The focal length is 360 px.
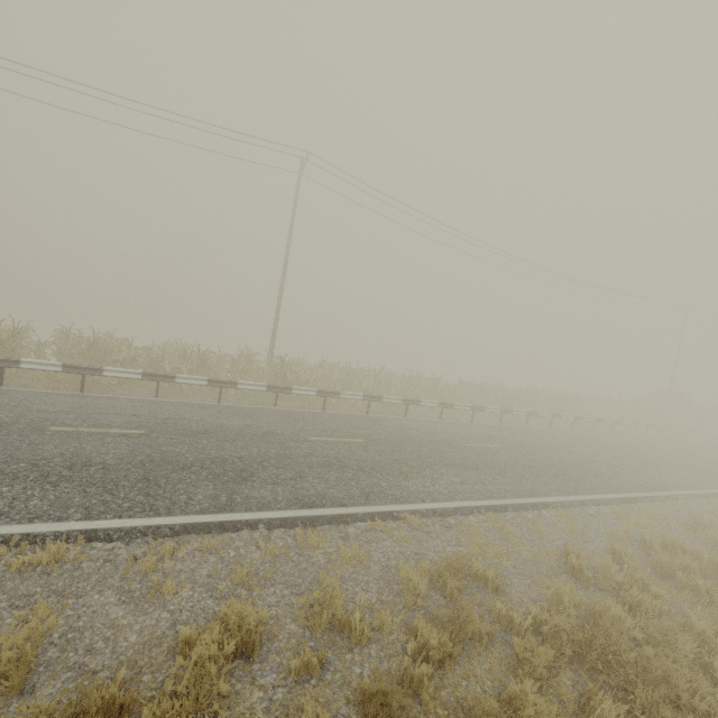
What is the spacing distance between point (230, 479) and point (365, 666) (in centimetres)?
420

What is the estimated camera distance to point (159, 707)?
3.12 m

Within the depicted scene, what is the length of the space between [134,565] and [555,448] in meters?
15.1

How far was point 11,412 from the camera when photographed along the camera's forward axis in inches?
322

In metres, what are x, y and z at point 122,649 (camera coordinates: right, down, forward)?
(-2.37, 2.90, 3.60)

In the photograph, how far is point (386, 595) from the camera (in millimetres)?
5031

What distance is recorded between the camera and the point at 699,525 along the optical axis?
9570 mm

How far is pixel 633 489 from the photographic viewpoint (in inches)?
455

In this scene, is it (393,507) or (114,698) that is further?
(393,507)

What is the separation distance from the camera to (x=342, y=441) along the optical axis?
10.5 metres

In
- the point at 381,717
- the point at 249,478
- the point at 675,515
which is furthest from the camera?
the point at 675,515

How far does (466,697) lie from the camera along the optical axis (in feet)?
12.0

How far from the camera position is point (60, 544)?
450 centimetres

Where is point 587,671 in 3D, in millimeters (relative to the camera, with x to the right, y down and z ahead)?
(2832, 3876, 4453)

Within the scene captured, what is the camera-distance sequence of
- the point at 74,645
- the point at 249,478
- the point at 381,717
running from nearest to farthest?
the point at 381,717
the point at 74,645
the point at 249,478

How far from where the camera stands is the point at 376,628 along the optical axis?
4379mm

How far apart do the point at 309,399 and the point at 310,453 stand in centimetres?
733

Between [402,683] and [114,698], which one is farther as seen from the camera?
[402,683]

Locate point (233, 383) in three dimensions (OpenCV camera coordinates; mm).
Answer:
(-4481, 864, 12859)

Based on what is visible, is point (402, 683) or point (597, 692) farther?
point (597, 692)
